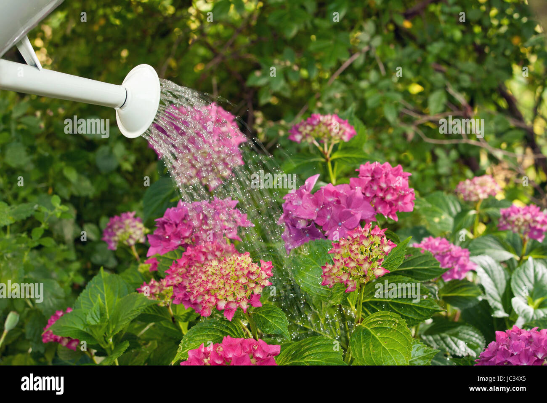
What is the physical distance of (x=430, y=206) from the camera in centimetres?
141

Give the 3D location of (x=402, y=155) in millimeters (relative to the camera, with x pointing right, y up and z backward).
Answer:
(614, 218, -2375)

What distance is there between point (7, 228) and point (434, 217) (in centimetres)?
134

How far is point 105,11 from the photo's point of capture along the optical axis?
2.56 meters

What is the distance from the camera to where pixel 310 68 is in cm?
214

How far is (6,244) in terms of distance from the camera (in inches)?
55.3

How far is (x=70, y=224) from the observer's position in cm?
187

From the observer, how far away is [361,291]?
0.78 meters

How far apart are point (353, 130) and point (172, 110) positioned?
0.46m

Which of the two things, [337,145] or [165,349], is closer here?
[165,349]

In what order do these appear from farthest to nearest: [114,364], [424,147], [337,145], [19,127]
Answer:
1. [424,147]
2. [19,127]
3. [337,145]
4. [114,364]

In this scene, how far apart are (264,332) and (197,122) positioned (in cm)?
46

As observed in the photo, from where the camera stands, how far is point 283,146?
2.18 meters

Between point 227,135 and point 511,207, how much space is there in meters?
0.81

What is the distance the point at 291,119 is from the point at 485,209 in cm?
102

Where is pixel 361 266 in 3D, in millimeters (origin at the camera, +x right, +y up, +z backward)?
(128, -95, -727)

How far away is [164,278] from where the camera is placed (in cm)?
104

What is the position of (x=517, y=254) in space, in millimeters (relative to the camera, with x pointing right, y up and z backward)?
(657, -142, -1337)

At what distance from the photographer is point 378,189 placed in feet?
2.96

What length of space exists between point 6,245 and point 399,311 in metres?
1.12

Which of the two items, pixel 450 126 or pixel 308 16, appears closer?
pixel 308 16

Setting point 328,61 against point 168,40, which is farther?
point 168,40

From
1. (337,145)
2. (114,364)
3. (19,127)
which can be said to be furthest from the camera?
(19,127)
